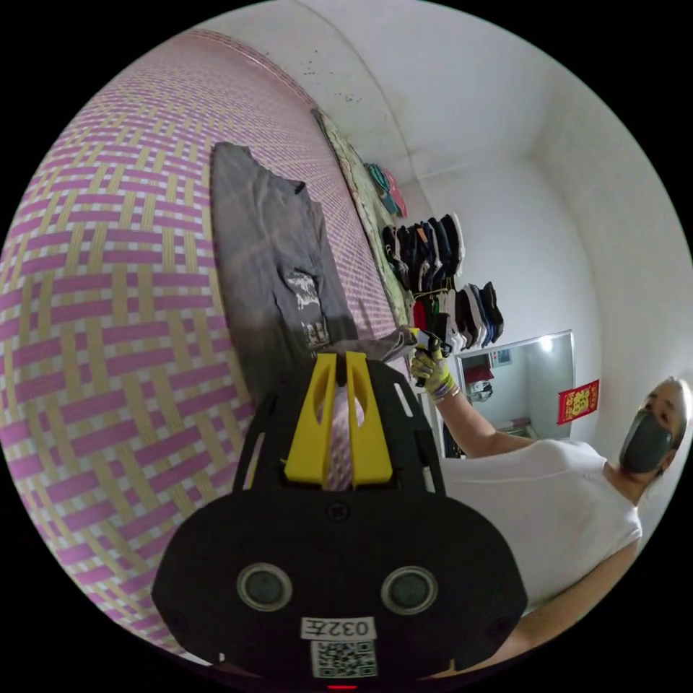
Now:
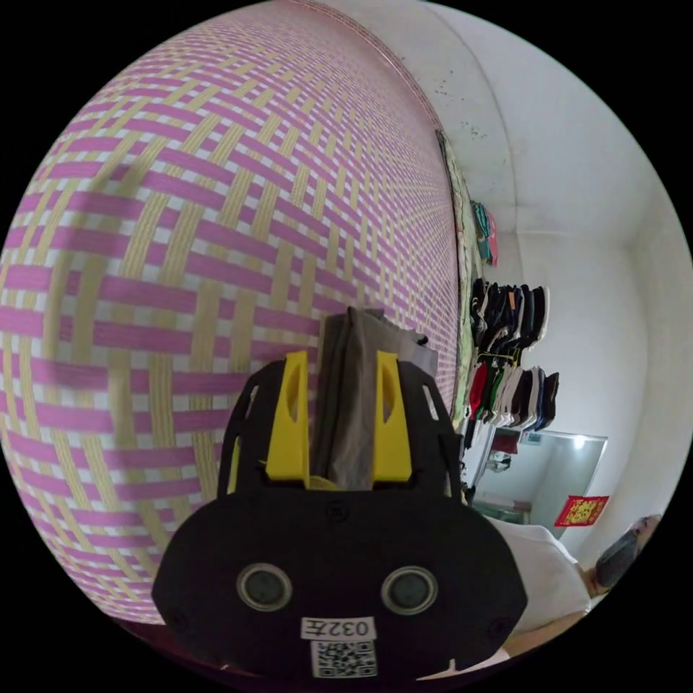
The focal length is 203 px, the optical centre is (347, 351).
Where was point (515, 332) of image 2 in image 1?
[435, 261]
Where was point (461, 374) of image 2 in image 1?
[399, 315]
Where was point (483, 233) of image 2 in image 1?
[383, 189]
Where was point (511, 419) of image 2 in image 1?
[463, 339]
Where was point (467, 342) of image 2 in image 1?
[393, 286]
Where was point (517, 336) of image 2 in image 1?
[439, 264]
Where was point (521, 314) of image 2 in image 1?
[435, 244]
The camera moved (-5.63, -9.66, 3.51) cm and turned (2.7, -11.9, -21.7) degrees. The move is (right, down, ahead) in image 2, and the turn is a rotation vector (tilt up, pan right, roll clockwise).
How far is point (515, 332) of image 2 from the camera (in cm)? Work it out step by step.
Match in image 1: (435, 261)
Lens distortion: too large to triangulate
Depth by eye: about 84.3 cm
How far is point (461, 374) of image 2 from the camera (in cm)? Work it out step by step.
Match in image 1: (399, 315)
Lens distortion: too large to triangulate
Depth by eye: about 87.0 cm
